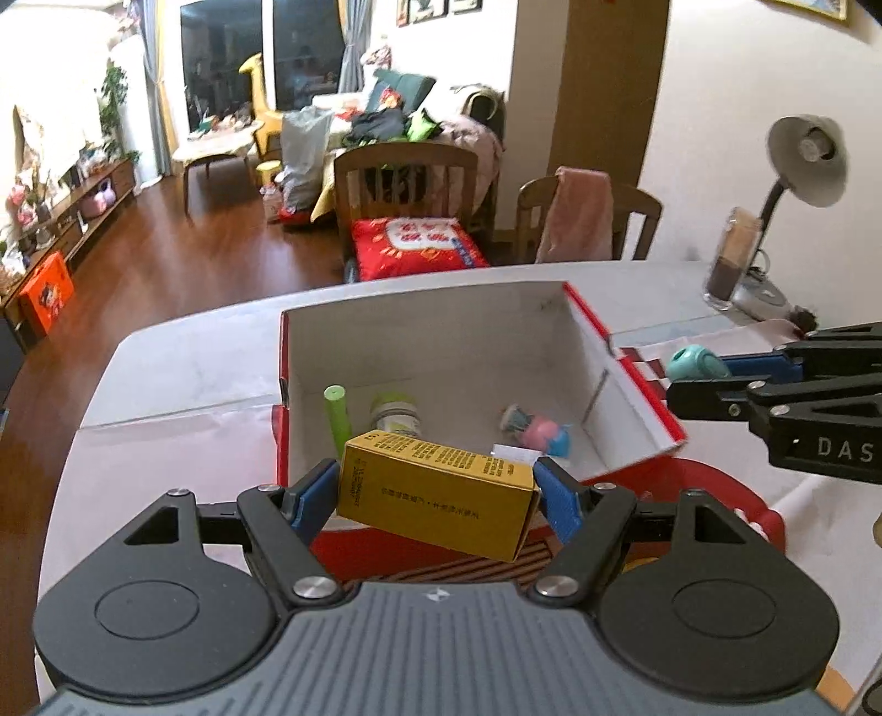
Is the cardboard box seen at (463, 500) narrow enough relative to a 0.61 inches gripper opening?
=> no
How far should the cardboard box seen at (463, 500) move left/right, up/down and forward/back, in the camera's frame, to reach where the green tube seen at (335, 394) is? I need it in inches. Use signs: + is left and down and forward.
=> [3.4, -1.0, 7.0]
